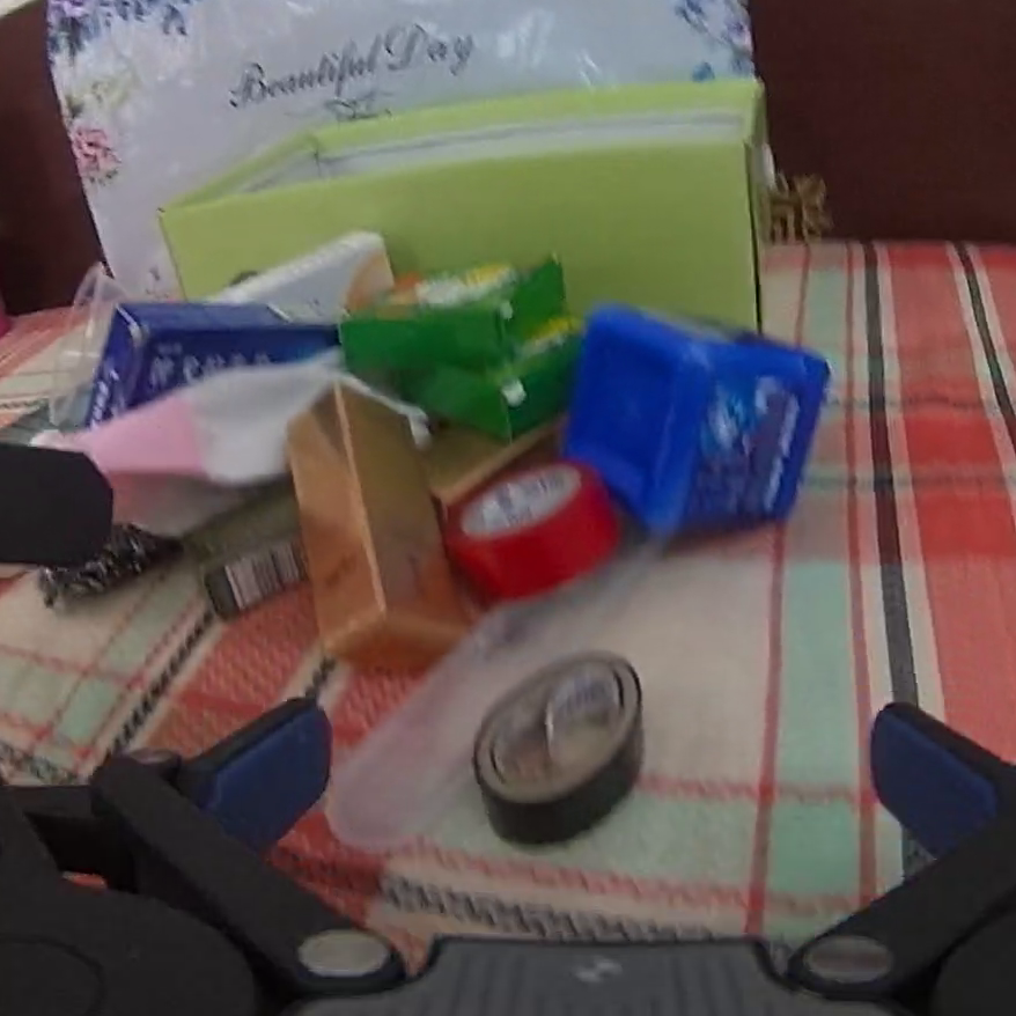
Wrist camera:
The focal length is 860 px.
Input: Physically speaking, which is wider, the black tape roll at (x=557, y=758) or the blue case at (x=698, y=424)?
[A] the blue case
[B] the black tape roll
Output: A
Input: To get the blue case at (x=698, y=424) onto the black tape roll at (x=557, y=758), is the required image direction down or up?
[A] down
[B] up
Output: A
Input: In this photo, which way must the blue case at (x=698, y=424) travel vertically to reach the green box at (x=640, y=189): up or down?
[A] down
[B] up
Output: B
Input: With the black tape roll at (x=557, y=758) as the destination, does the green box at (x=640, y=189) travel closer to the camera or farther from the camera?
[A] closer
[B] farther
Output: A
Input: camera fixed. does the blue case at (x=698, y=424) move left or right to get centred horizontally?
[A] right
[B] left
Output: B
